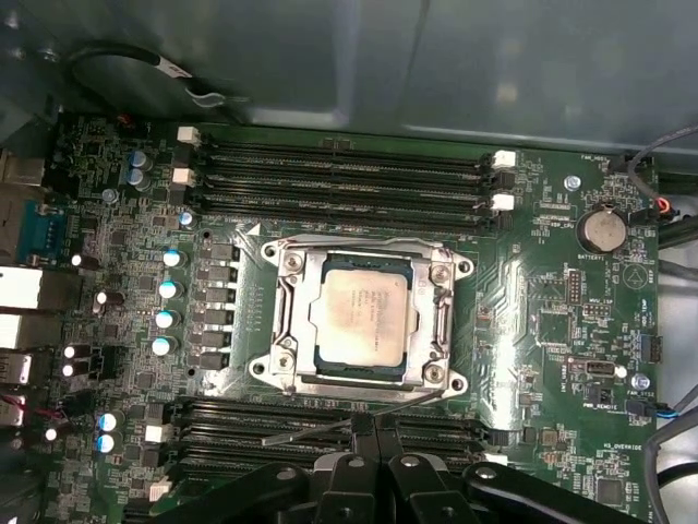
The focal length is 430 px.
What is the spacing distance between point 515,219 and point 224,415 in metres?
0.168

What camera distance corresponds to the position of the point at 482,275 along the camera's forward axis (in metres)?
0.209

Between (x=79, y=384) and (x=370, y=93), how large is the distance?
18.9 cm

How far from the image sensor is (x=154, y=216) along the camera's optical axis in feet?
0.693

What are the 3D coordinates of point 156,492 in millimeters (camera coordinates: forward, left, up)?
(180, 80, -95)

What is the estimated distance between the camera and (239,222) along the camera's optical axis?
8.32 inches

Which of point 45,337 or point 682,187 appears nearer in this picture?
point 45,337

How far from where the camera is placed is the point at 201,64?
17.4cm

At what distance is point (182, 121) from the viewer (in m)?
0.218

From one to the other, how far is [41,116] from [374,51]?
13.5 cm

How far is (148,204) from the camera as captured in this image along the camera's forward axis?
0.695 feet

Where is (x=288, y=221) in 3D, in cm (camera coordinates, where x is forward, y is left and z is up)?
(21.0, 2.8, 2.2)

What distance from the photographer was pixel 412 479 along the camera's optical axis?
0.103 m

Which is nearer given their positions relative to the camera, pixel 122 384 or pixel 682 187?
pixel 122 384

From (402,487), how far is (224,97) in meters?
0.175

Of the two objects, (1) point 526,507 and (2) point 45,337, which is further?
(2) point 45,337

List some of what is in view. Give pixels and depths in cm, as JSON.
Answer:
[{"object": "closed cpu cover", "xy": [368, 314], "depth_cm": 19.9}]

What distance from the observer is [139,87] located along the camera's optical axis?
0.190 meters
